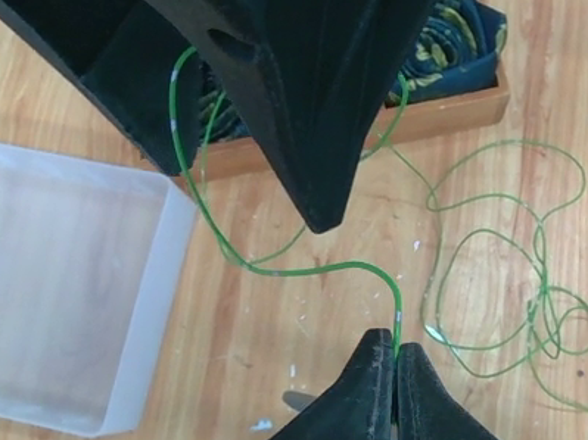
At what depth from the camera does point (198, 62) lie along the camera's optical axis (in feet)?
0.660

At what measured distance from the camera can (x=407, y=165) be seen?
0.472 m

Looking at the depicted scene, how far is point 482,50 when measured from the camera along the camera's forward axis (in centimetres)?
42.8

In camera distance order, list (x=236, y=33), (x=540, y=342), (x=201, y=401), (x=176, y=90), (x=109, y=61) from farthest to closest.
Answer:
(x=201, y=401), (x=540, y=342), (x=176, y=90), (x=109, y=61), (x=236, y=33)

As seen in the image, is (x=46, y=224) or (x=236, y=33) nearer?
(x=236, y=33)

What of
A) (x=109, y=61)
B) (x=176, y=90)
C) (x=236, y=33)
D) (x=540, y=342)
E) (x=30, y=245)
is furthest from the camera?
(x=30, y=245)

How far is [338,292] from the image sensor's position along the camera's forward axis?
1.494 feet

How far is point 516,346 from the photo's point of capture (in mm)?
425

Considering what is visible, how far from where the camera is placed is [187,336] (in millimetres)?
465

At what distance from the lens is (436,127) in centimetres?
46.1

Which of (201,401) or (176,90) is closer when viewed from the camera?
(176,90)

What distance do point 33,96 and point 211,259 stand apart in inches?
7.64

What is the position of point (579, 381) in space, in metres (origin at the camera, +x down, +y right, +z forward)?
(0.112, 0.198, 0.411)

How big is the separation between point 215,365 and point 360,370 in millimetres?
355

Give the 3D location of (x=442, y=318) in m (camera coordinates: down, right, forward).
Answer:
(0.070, 0.106, 0.438)

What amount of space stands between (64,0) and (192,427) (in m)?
0.346

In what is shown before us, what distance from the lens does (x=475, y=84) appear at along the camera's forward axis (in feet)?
1.399

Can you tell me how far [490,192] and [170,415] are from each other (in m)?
0.278

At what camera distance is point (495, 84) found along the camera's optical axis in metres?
0.434

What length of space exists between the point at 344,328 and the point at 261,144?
1.049 ft

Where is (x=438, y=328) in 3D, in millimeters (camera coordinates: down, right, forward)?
(77, 102, 436)

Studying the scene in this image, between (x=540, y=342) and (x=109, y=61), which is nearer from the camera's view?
(x=109, y=61)

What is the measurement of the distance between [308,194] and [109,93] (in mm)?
61
